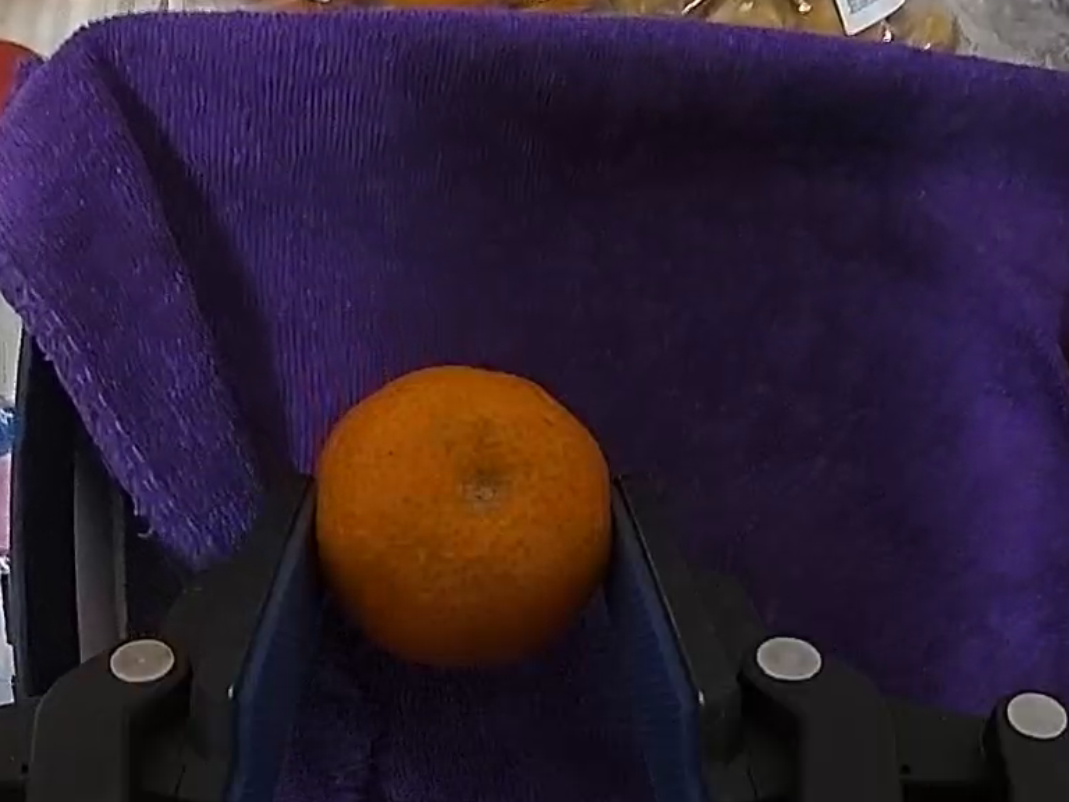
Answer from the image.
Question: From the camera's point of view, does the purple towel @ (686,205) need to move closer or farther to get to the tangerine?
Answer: Closer

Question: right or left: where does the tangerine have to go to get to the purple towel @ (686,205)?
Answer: Right

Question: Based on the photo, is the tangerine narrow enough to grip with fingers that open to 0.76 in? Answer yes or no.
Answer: No

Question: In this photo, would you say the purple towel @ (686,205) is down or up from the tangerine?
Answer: Up

